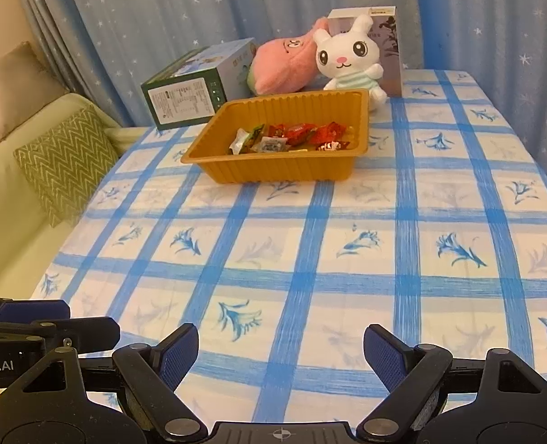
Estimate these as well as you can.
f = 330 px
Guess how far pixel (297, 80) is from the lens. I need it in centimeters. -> About 69.2 cm
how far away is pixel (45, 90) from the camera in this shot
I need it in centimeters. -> About 122.9 cm
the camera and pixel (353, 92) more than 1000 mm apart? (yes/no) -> No
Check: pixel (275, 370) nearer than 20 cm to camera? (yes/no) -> No
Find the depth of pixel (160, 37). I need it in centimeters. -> About 107.8 cm
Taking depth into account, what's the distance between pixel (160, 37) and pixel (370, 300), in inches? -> About 46.9 in
